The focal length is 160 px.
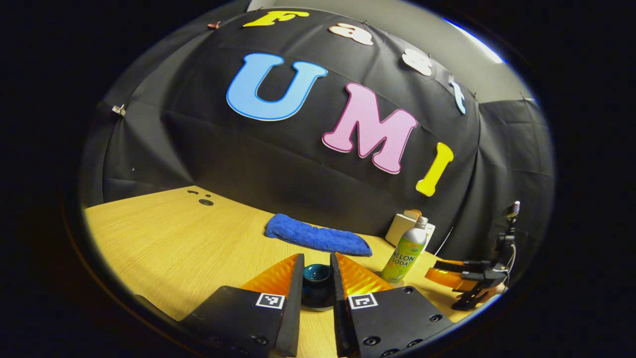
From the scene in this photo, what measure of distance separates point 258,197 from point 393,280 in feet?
1.668

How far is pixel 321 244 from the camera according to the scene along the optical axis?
39.9 cm

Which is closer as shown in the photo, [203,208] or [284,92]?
[203,208]

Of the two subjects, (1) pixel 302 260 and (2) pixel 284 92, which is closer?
(1) pixel 302 260

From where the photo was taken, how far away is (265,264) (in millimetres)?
259

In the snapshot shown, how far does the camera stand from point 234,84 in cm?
39.9

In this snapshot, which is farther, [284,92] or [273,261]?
[284,92]

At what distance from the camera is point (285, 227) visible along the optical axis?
0.440m

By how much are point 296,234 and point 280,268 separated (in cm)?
30.7

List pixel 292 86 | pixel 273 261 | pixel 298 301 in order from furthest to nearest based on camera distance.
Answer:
pixel 292 86, pixel 273 261, pixel 298 301

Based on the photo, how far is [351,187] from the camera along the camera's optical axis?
22.62 inches

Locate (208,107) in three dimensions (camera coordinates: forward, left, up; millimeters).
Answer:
(410, 391, 314)

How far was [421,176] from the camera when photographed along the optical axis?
0.592 m

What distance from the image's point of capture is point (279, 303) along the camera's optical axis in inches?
2.26

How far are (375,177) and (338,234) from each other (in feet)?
0.900

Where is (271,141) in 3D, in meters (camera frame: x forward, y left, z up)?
(0.497, 0.153, 0.162)

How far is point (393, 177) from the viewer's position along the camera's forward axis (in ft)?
1.915

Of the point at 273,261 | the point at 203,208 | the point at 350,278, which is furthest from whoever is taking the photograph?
the point at 203,208

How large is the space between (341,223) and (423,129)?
59.9 centimetres

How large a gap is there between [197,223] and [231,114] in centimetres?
41.2

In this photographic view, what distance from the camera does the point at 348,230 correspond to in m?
0.623

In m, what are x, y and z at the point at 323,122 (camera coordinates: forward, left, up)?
(0.507, -0.021, 0.242)

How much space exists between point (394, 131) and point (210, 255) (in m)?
0.708
